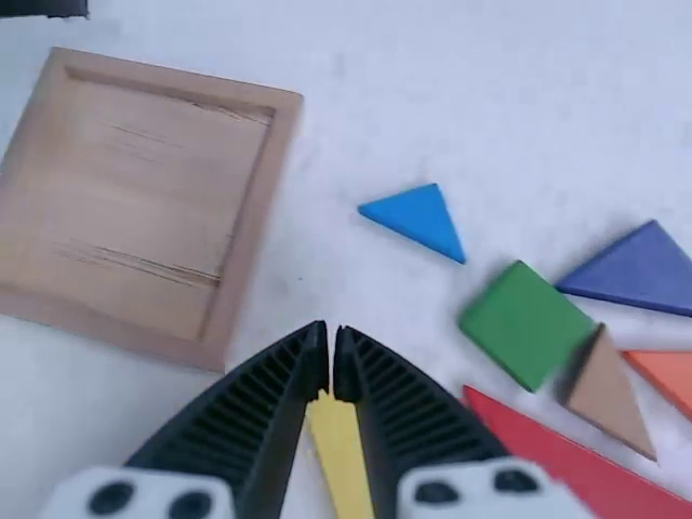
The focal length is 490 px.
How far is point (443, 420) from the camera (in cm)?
9.0
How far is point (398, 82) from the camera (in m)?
0.217
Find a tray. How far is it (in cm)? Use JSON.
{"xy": [141, 205], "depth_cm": 20.8}
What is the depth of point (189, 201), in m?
0.207
